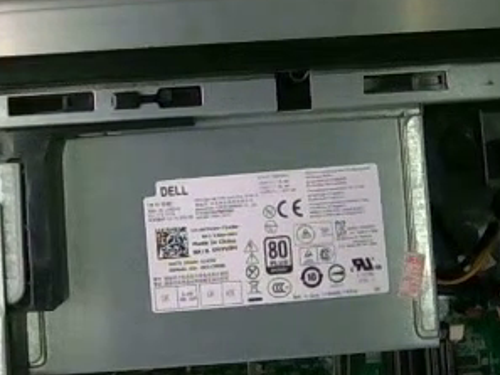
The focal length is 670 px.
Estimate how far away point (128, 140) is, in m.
0.217
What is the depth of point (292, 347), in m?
0.216
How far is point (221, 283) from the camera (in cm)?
21.6
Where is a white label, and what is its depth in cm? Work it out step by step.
Pixel: (288, 234)
Edges: (148, 248), (383, 228)
Apparent span = √((383 − 148)² + (248 − 228)²) = 236 px
Actual span ≈ 7.7 cm
Depth = focal length × actual span / apparent span = 670 × 7.7 / 236 = 21.9 cm
